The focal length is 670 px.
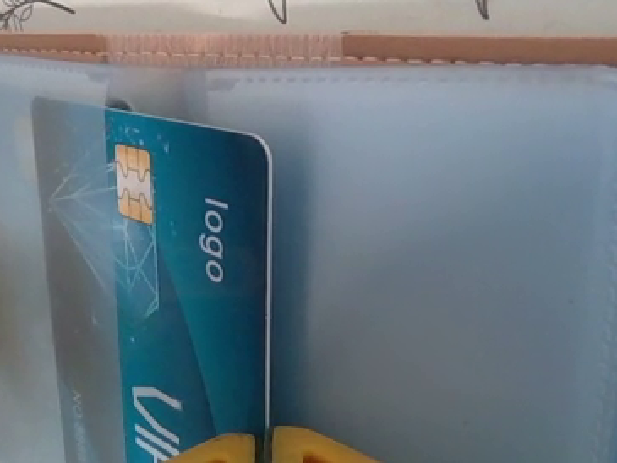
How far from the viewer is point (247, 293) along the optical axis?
94mm

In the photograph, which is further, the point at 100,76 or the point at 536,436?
the point at 100,76

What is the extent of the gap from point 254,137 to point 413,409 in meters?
0.043

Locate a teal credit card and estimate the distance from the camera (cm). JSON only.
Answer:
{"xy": [200, 279], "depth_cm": 9.8}

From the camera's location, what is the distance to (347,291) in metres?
0.095

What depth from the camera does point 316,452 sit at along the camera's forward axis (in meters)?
0.084

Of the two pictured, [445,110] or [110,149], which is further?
[110,149]

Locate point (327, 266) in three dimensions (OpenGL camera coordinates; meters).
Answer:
(0.003, -0.005, -0.096)

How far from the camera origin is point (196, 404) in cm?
10.4

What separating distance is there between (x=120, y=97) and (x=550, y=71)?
68mm

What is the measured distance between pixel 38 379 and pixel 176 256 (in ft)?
0.205

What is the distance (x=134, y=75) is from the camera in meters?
0.111

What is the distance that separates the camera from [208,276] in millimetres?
97

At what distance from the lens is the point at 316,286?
0.098m

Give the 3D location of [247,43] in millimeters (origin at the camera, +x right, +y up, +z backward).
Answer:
(-9, 29, -102)

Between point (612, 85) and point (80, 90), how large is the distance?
84 millimetres

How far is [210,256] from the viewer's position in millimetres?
96
